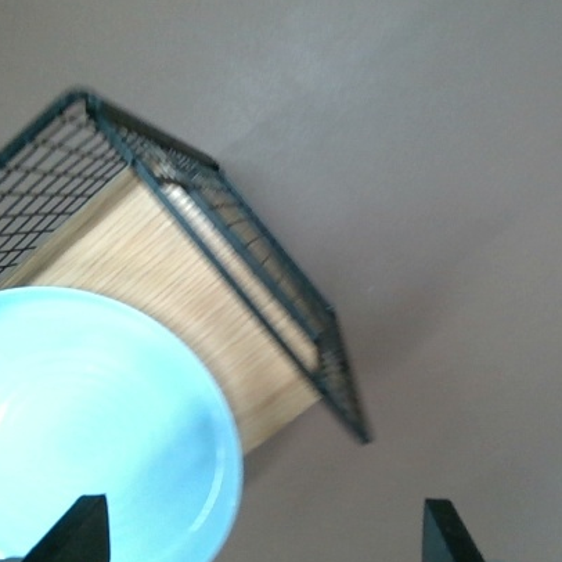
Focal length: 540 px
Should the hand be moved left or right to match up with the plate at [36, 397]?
left
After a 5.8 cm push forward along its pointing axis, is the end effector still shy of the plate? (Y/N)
Y
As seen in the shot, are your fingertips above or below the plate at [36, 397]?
below
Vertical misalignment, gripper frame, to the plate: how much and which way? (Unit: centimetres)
0.5 up
